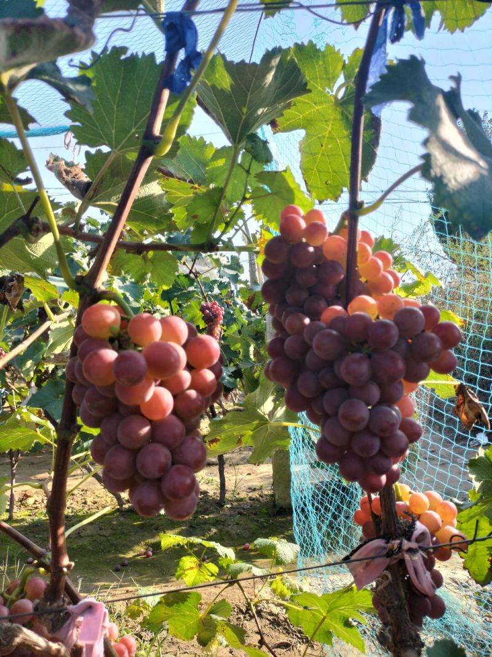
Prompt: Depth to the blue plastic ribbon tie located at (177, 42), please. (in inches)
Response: 20.8 inches

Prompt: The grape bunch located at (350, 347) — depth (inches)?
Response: 21.0 inches

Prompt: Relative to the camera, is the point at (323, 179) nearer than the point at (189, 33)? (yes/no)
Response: no

